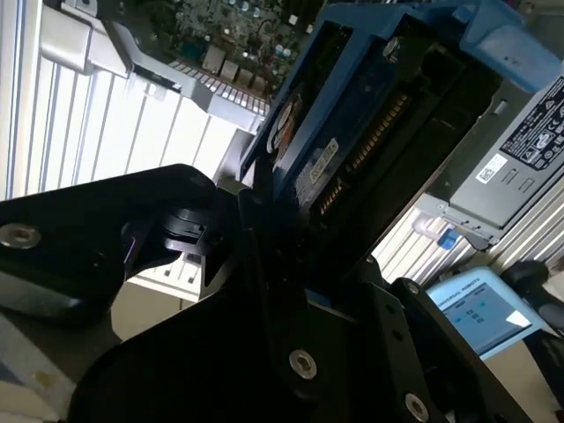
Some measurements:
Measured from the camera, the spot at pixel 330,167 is 4 inches away.
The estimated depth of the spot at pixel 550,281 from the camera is 24 inches.
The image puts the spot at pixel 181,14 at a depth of 14 inches.
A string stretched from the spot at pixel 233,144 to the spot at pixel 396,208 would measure 15 inches.
